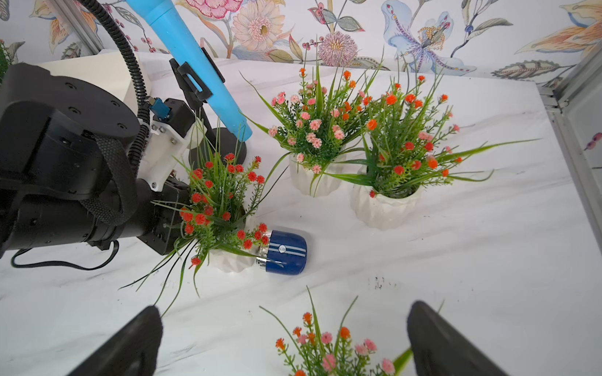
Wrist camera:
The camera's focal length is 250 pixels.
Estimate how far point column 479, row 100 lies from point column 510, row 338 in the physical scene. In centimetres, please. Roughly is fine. 40 centimeters
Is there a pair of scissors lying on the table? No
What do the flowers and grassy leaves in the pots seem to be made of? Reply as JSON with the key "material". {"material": "plastic"}
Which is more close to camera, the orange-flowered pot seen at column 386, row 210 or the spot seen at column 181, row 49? The spot seen at column 181, row 49
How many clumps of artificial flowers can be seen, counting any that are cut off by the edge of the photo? Four
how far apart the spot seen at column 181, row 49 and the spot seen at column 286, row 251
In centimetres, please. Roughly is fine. 27 centimeters
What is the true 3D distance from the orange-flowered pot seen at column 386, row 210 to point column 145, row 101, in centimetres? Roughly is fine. 31 centimeters
